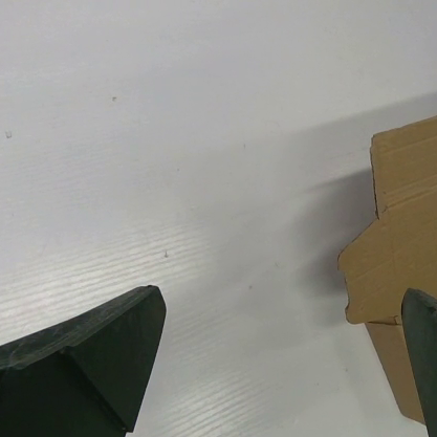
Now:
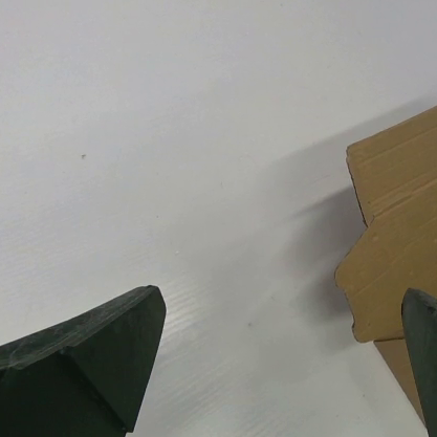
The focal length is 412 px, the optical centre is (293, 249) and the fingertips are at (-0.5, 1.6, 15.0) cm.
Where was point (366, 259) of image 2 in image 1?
[371, 248]
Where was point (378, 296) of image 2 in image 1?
[376, 283]
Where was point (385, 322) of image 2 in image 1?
[378, 307]
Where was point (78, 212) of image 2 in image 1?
[102, 153]
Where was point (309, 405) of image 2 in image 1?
[293, 370]
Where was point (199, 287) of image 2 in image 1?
[208, 244]
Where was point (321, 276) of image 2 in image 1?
[324, 253]
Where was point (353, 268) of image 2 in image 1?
[357, 254]
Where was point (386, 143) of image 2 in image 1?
[412, 136]
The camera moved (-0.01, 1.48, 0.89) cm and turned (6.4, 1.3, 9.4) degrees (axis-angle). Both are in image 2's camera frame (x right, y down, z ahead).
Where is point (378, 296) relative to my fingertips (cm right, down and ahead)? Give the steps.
Match in image 1: (376, 283)
Lens distortion: small
Without the rotation = (376, 283) rotated by (-6.4, -1.3, -9.4) degrees = (376, 316)
Disparity in y = 316 - 296 = 20 px
Pixels from centre = 316 - 249 = 67 px
Depth = (focal length × move down - pixels from centre × move ahead) / disparity = (412 × 1.48 - 67 × 0.89) / 20 = (609.76 - 59.63) / 20 = 550.13 / 20 = 27.5 cm
Right of the camera = (x - centre x) × depth / focal length = (378 - 293) × 27.5 / 412 = 5.7 cm
Down from the camera = (y - centre y) × depth / focal length = (296 - 249) × 27.5 / 412 = 3.1 cm
From the fingertips = (right, down, depth) - fingertips = (5.7, 3.1, 27.5) - (-0.5, 1.6, 15.0) = (6.2, 1.5, 12.5) cm
Between the fingers? no
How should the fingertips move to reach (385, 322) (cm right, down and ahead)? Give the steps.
Match in image 1: (378, 307)
Lens distortion: small
Without the rotation = (378, 307) rotated by (-6.4, -1.3, -9.4) degrees = (382, 340)
Disparity in y = 340 - 322 = 18 px
Pixels from centre = 340 - 249 = 91 px
Depth = (focal length × move down - pixels from centre × move ahead) / disparity = (412 × 1.48 - 91 × 0.89) / 18 = (609.76 - 80.99) / 18 = 528.77 / 18 = 29.4 cm
Right of the camera = (x - centre x) × depth / focal length = (385 - 293) × 29.4 / 412 = 6.6 cm
Down from the camera = (y - centre y) × depth / focal length = (322 - 249) × 29.4 / 412 = 5.2 cm
From the fingertips = (right, down, depth) - fingertips = (6.6, 5.2, 29.4) - (-0.5, 1.6, 15.0) = (7.1, 3.6, 14.4) cm
Between the fingers? no
